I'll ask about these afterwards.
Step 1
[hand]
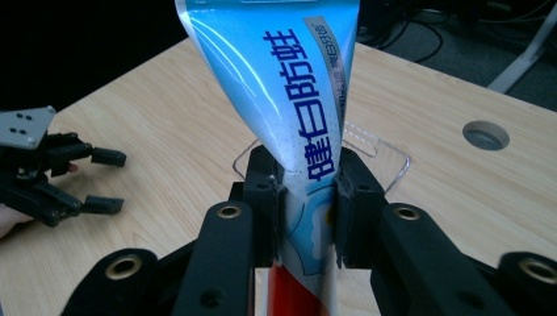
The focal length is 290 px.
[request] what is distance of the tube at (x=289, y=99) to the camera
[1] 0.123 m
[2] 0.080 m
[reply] 2
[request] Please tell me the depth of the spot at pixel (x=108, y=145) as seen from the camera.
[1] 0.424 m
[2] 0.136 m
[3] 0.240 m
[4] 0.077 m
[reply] 1
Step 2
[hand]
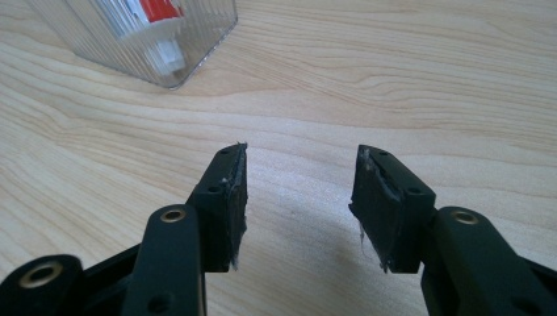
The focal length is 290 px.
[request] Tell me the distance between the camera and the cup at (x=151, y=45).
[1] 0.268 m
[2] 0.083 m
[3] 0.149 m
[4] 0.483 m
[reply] 3
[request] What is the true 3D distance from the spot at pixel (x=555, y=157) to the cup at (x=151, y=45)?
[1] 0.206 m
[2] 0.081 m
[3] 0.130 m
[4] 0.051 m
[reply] 1
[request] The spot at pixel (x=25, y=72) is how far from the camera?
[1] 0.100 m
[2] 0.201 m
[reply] 2
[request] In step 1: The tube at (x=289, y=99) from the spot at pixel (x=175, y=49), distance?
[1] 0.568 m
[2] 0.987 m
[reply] 1
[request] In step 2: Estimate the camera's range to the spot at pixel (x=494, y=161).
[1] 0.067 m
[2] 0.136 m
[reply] 2
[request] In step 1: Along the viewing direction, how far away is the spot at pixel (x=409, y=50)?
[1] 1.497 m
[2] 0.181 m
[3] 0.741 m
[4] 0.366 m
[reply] 1
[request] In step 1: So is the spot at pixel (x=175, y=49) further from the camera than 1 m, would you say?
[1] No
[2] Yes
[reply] 1
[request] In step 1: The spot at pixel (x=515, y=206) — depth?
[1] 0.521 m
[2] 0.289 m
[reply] 2
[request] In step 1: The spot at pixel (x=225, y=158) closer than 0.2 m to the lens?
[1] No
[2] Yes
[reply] 1
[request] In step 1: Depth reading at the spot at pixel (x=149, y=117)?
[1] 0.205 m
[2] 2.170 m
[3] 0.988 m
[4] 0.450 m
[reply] 4
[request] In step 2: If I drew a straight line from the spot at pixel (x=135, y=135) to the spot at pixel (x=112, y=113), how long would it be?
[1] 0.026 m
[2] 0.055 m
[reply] 1
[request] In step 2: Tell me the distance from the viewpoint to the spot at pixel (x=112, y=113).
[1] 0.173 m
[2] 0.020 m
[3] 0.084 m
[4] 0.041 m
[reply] 1
